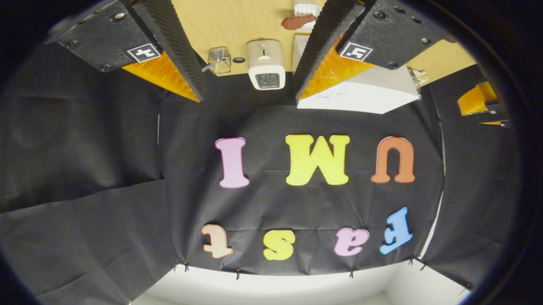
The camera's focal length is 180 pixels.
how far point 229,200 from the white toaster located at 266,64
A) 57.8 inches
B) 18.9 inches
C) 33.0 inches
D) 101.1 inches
C
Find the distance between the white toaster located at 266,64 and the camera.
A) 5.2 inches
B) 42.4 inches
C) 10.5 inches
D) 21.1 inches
D
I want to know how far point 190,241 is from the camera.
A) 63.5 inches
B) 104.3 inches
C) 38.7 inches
C
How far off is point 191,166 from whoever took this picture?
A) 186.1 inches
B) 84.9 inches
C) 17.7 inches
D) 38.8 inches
D
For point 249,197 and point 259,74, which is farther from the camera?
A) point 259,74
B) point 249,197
B
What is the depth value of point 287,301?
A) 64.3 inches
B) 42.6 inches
B
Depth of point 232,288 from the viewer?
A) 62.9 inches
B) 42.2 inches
B
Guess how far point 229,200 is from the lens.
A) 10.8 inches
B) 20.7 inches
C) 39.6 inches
C
